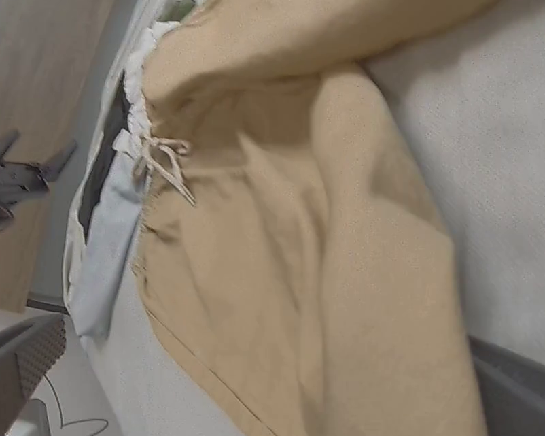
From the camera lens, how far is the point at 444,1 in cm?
12.0

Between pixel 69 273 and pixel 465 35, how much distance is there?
3.272 ft

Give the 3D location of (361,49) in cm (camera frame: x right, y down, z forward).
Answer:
(4.5, -7.9, 15.5)

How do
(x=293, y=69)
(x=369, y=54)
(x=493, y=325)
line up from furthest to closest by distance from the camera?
(x=293, y=69) > (x=369, y=54) > (x=493, y=325)

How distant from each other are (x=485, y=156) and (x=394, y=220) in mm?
47

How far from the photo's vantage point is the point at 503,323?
11.3cm

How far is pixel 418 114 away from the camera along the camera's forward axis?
0.499 ft

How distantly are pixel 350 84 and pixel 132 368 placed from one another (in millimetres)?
380

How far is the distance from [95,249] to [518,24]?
606 mm

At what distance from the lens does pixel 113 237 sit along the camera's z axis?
0.506 metres

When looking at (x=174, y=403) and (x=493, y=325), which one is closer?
(x=493, y=325)

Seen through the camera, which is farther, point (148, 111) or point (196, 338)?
point (148, 111)

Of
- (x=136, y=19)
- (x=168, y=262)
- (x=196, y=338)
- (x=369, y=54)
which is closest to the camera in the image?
(x=369, y=54)

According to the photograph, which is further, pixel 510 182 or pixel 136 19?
pixel 136 19

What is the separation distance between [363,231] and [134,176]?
16.78 inches

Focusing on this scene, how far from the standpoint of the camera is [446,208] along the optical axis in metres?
0.138

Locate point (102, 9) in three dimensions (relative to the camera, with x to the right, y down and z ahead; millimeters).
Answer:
(-575, -696, 970)

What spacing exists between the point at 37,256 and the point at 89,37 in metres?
0.722

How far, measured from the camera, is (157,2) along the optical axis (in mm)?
697

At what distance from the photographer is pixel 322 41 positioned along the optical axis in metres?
0.158

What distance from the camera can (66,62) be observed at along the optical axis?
91.8 centimetres

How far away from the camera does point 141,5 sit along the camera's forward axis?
0.905 metres

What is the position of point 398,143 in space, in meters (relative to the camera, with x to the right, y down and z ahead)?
(0.050, -0.028, 0.135)
